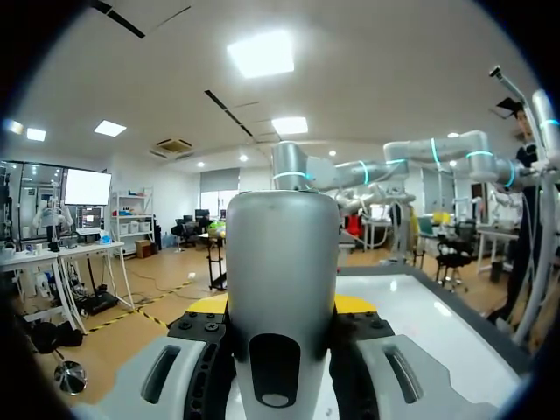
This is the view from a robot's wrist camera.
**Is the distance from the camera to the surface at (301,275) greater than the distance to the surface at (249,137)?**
no

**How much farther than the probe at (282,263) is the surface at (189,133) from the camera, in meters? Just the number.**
2.98

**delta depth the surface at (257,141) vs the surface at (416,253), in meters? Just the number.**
1.87

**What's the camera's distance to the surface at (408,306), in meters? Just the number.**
0.37

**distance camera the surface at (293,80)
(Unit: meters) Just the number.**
1.86

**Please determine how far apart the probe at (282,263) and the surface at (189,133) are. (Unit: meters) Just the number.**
3.89

